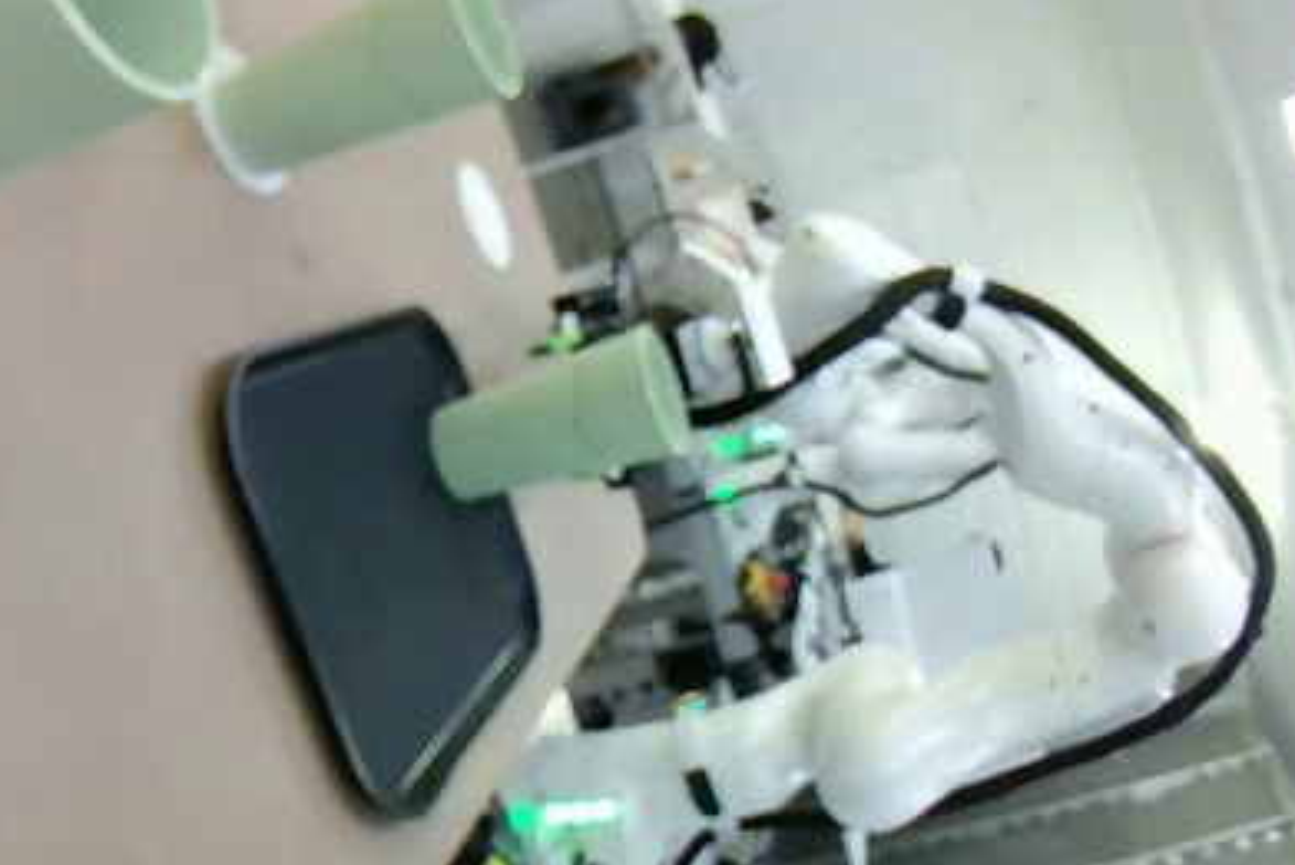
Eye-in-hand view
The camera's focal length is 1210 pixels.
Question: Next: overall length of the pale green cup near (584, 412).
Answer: Best guess, 17.0 cm.

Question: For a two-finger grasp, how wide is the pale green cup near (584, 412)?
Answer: 7.7 cm, roughly.

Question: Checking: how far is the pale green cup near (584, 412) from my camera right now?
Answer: Looks like 76.5 cm.

